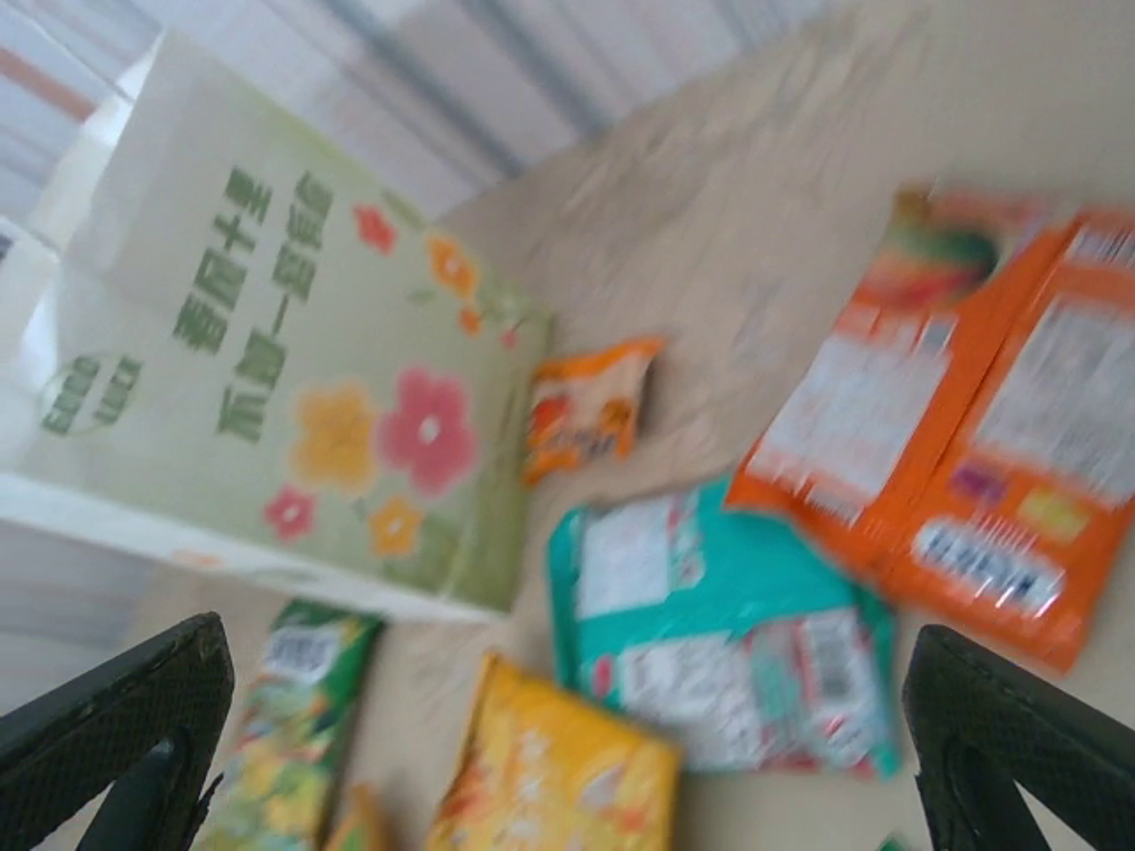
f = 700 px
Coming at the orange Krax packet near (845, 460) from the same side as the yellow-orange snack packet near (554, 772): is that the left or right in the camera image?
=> left
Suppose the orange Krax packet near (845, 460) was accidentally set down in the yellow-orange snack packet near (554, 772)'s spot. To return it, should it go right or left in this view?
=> right
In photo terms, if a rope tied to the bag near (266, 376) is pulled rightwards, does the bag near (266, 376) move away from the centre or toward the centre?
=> toward the centre
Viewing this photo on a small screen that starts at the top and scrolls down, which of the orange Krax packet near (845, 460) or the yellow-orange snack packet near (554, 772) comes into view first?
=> the orange Krax packet
